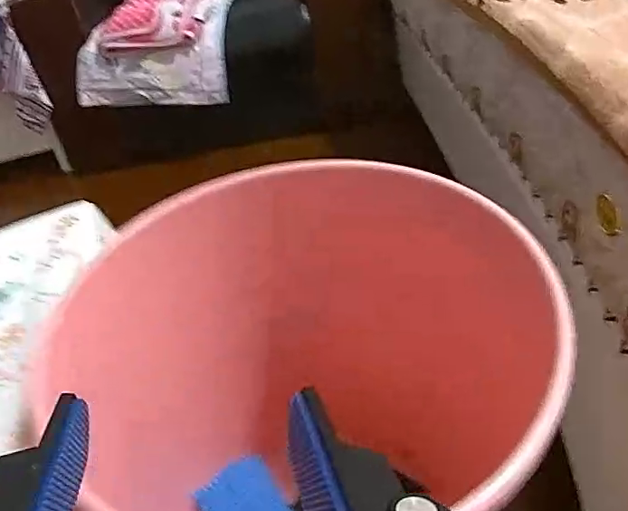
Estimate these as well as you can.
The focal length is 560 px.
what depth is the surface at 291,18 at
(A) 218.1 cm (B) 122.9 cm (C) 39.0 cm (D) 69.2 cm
(B) 122.9 cm
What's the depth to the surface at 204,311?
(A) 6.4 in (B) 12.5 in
(B) 12.5 in
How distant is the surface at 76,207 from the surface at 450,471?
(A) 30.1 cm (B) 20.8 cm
(A) 30.1 cm
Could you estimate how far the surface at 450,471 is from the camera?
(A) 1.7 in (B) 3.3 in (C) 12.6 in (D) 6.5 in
(C) 12.6 in
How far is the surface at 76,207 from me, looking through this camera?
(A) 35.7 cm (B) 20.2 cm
(A) 35.7 cm
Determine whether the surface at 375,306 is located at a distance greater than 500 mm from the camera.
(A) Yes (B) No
(B) No
